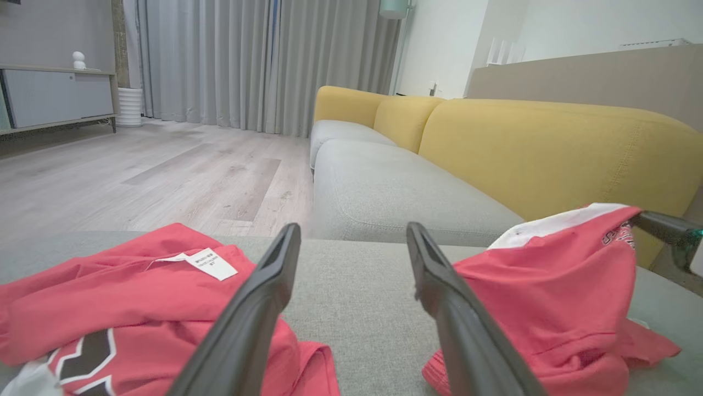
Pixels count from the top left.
Pixel [652, 155]: less than 1 metre from camera? Answer yes or no.
Answer:
Yes
how far away is pixel [336, 80] from the pale wood floor located at [138, 181]
Give it in m.
Answer:
roughly 2.58 metres
